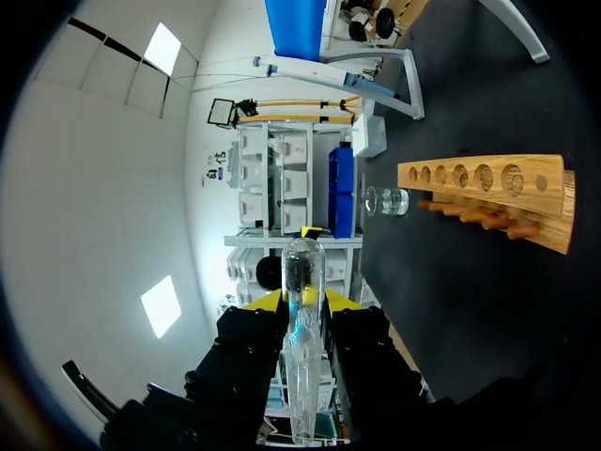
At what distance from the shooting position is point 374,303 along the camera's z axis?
2060mm

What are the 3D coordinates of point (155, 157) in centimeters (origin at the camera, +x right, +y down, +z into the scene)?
(-168.5, -70.2, 168.8)

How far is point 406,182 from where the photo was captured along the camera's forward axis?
0.789 ft

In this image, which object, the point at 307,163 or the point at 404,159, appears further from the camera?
the point at 307,163

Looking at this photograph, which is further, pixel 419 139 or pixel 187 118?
pixel 187 118

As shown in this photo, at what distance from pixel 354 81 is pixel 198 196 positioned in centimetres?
262.3

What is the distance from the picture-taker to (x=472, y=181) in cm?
11.6

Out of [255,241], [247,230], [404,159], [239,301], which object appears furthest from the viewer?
[247,230]

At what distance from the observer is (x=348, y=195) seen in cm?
179.2

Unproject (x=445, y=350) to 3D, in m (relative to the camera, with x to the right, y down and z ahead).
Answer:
(0.224, 0.209, 0.201)

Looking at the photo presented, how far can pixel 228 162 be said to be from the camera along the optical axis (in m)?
2.29

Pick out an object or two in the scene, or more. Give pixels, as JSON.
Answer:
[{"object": "test tube", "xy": [303, 358]}]

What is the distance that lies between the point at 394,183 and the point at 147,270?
7.737 feet

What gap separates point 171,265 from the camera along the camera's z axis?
207.3cm

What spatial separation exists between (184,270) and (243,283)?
3.463 feet

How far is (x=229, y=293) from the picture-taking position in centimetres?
263.4

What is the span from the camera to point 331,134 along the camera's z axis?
2.21m

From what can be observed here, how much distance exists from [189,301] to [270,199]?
6.479 ft
